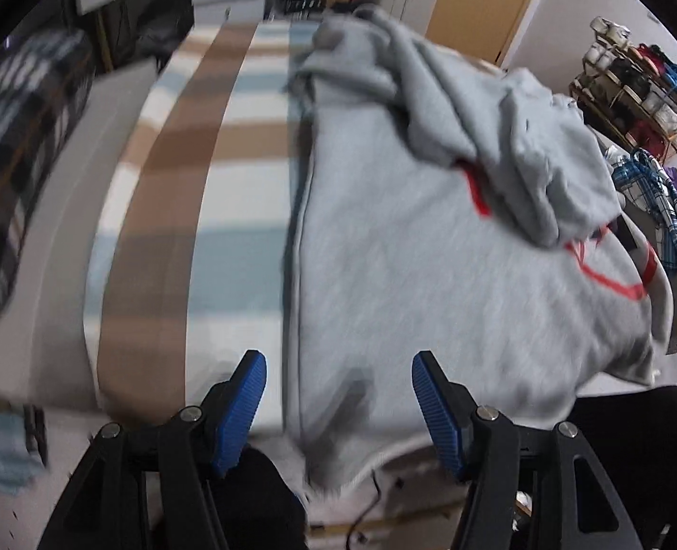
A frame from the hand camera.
Please tell me the depth of the bed at <172, 197> as seen from the camera. Answer in centimetres. No need to be exact.
18 centimetres.
please estimate depth for the point at <202, 439>
Answer in centimetres. No need to be exact.
7 centimetres.
Assess if the point at <135, 136> is at a larger distance from the camera than the point at <316, 406>. Write 1 for yes and 0 for no.
1
Give me the depth of the point at <309, 284>. Answer in centimetres. No need to be exact.
16 centimetres.
Is the point at <88, 307> farther from the camera than the point at <502, 282>? Write 1 for yes and 0 for no.
0
